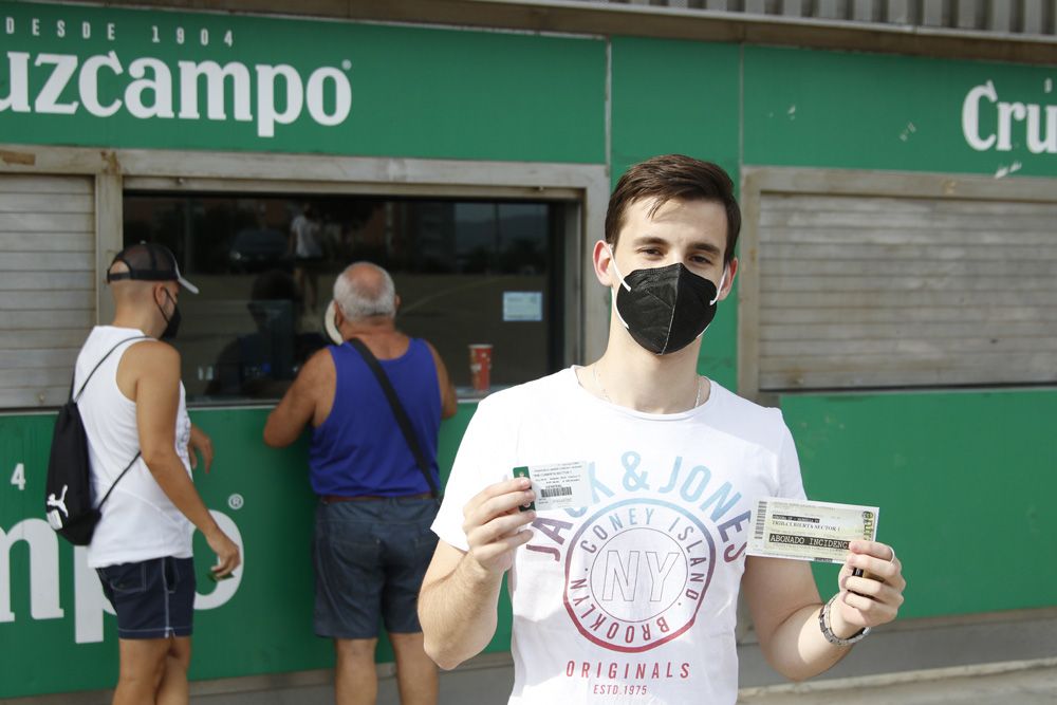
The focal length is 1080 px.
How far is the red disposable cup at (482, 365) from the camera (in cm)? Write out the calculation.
Endpoints: (480, 343), (480, 392)
Real size ≈ 22.3 cm
Size in the image = 392 - 343 = 49 px
Distance = focal length × real size / size in the image = 1080 × 22.3 / 49 = 491.5 cm
